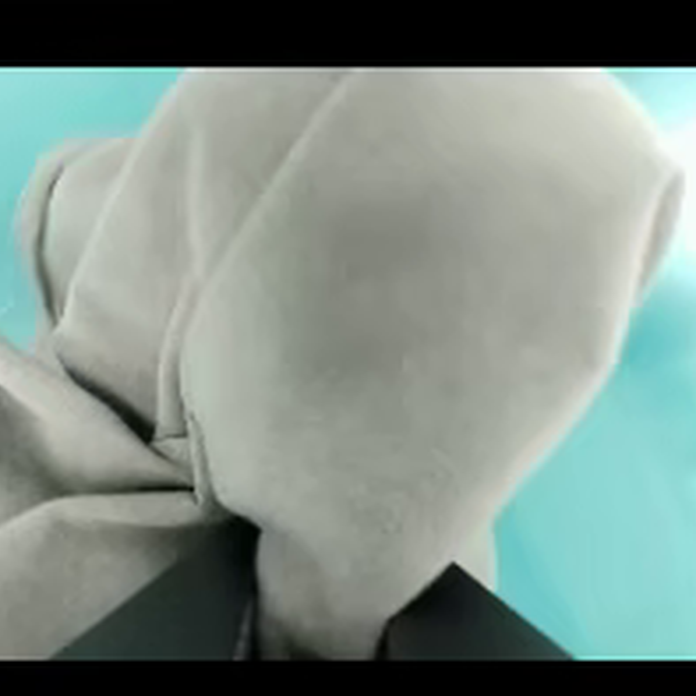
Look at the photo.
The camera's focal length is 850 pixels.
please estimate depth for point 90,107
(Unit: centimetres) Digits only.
42.6

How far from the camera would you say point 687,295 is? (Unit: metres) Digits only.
0.474

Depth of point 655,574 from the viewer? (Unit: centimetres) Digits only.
45.2

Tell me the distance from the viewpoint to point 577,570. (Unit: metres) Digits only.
0.444

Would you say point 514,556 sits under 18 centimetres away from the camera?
No.

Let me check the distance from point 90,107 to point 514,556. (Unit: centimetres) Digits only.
31.5

